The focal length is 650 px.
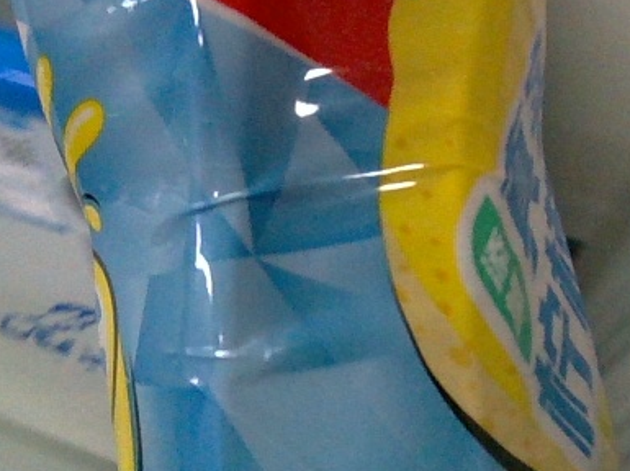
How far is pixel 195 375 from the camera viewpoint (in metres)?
0.07

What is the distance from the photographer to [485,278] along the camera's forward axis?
0.208 feet

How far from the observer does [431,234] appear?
6.3cm

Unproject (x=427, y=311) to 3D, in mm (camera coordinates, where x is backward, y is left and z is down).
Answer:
(-62, -11, 7)

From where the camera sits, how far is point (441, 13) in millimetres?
67

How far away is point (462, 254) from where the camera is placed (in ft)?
0.21

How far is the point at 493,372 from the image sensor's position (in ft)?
0.21

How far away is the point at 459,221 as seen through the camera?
63mm

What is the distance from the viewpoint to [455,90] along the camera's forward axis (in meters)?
0.07
